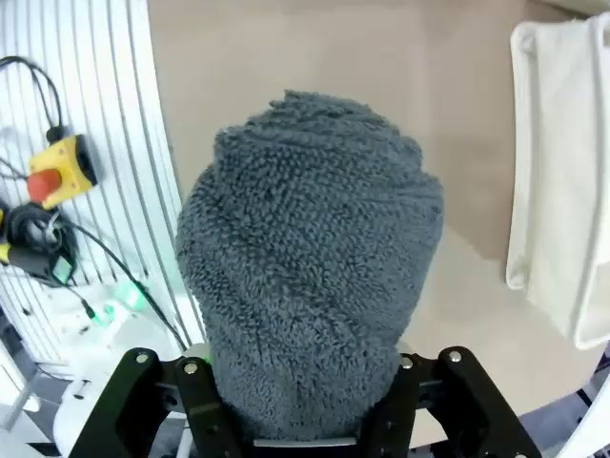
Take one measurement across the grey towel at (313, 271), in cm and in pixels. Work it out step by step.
Actual size ≈ 7.0 cm
Edge pixels: (177, 226), (415, 305)
Apparent size = √((415 − 177)² + (305 − 226)²) = 251 px
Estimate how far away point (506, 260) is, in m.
0.328
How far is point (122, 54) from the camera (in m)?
0.358
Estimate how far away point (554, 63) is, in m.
0.200
